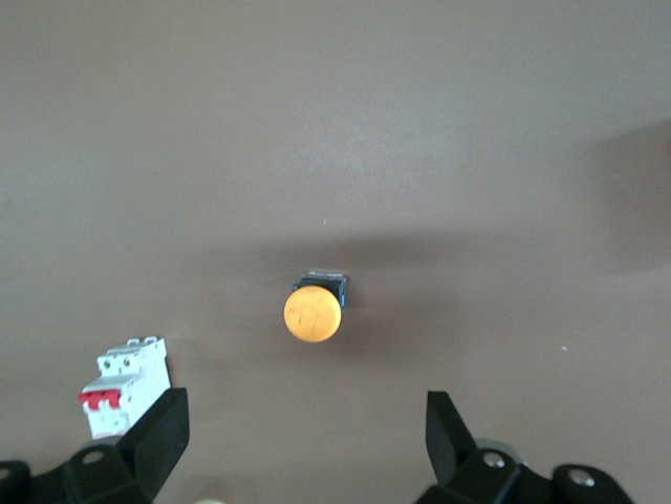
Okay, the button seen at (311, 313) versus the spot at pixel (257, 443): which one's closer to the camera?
button seen at (311, 313)

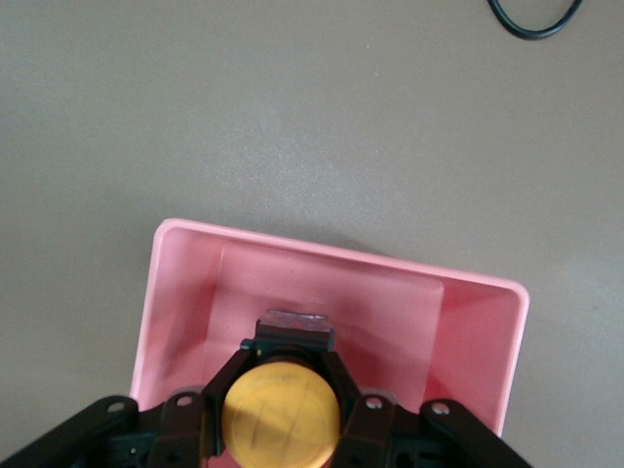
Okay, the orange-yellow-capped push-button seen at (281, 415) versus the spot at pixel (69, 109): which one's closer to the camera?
orange-yellow-capped push-button seen at (281, 415)

